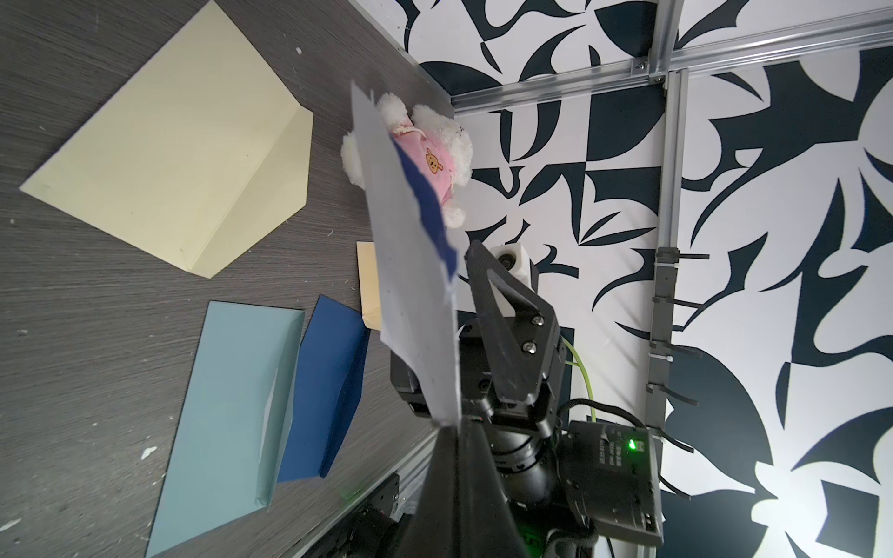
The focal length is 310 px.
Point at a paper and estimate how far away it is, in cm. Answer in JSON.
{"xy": [181, 171], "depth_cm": 28.7}
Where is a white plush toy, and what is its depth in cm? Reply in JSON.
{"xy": [432, 138], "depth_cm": 53.9}
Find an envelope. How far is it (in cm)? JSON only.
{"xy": [271, 403], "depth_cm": 37.3}
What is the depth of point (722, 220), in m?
0.556
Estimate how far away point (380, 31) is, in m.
0.520
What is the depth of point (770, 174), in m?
0.526
